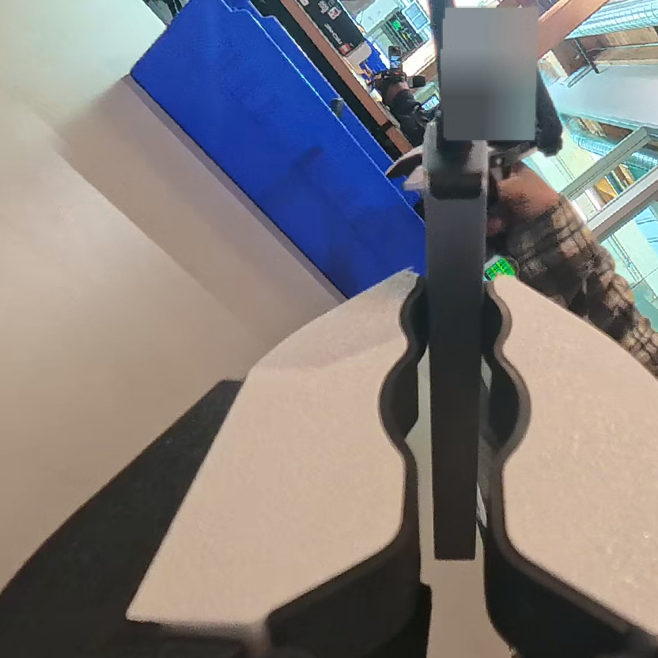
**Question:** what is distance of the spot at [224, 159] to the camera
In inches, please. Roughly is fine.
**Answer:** about 22 inches

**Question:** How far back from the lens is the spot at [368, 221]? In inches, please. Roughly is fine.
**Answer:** about 22 inches

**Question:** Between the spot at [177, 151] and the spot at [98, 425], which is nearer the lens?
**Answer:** the spot at [98, 425]

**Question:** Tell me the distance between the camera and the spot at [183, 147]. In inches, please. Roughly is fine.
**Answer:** about 20 inches

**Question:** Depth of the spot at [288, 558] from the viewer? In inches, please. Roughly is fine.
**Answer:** about 3 inches

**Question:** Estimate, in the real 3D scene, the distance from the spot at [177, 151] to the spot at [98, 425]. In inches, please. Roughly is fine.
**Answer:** about 12 inches

